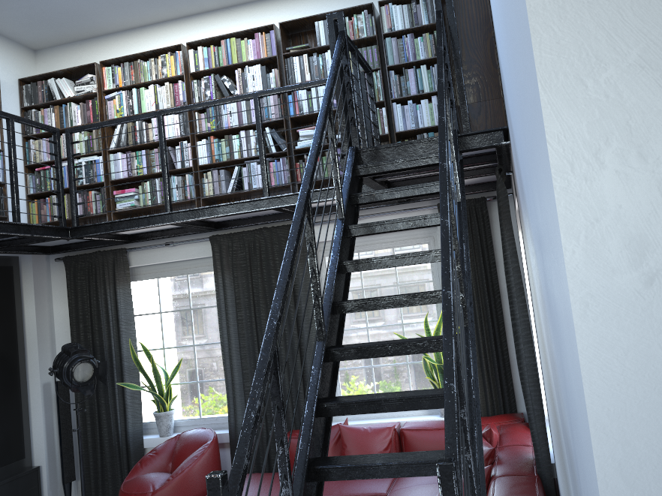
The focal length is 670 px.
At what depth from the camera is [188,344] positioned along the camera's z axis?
6.40 m

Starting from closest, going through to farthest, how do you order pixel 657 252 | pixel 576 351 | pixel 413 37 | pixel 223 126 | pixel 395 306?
pixel 657 252, pixel 576 351, pixel 395 306, pixel 413 37, pixel 223 126

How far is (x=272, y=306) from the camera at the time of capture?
7.21 ft

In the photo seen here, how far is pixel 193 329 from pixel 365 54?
118 inches

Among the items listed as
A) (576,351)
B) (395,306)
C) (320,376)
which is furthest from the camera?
(395,306)

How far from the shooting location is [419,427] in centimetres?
531

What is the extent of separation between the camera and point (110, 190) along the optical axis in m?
6.19

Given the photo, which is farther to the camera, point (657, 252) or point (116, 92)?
point (116, 92)

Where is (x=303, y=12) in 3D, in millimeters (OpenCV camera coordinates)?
(-253, -2171, 6047)

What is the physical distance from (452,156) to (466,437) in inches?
58.9

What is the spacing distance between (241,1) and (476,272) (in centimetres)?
330

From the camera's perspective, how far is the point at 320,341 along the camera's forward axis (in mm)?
2635

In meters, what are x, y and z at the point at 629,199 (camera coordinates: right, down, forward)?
(0.45, -0.07, 1.00)

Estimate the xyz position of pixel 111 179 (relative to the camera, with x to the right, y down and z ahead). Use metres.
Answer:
(-2.04, -0.64, 6.22)

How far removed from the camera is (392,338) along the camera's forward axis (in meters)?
5.89

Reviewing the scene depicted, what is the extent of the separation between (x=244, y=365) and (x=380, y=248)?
1594 mm

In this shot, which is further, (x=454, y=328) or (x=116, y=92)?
(x=116, y=92)

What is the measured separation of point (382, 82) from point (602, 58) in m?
4.65

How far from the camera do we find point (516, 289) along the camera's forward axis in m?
3.89

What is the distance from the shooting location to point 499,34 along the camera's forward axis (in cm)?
275

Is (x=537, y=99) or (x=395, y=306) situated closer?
(x=537, y=99)

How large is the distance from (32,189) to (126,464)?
273cm

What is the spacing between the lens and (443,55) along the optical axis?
3.22m
